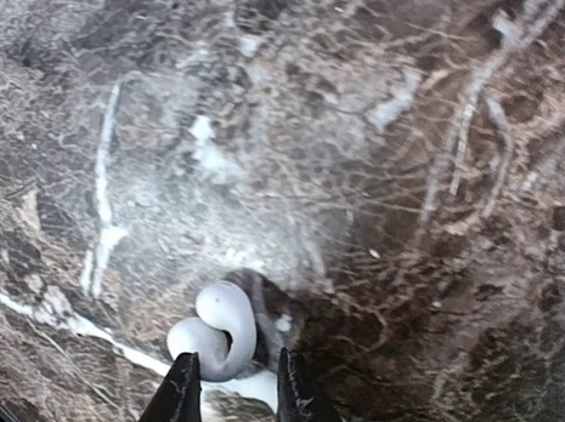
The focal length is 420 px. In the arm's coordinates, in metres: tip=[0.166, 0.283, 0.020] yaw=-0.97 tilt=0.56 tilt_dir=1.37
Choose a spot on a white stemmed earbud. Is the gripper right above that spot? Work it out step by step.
White stemmed earbud: pixel (222, 308)
Spot straight below the gripper: (245, 362)
Gap right in the picture ≈ -0.008 m
Gap up in the picture ≈ 0.014 m
Picture right, in the arm's axes = (cos(yaw), sin(yaw)) = (cos(-0.97), sin(-0.97)) = (0.565, -0.825)
Picture up, in the arm's axes = (-sin(yaw), cos(yaw)) = (0.825, 0.565)
Move = gap right · picture right + gap up · picture up = -0.008 · (0.565, -0.825) + 0.014 · (0.825, 0.565) = (0.007, 0.015) m
Goal = tip + move = (0.166, 0.283) + (0.007, 0.015) = (0.173, 0.298) m
Distance to move = √(0.007² + 0.015²) = 0.017 m
Lined up (within 0.02 m)? 0.017 < 0.02, so yes
